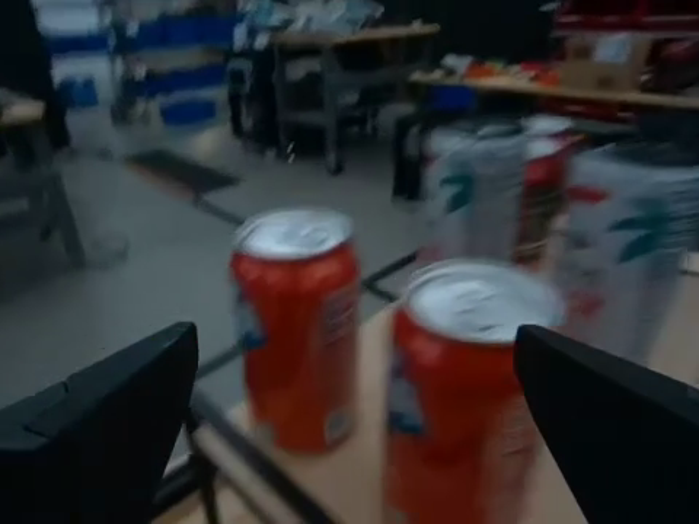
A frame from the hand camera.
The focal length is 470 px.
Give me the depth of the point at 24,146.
2162 millimeters

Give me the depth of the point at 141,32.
4883 millimeters

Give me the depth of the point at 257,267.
218 millimeters

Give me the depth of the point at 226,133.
4754 millimeters

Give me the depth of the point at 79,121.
4893 millimeters

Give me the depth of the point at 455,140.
272 millimeters

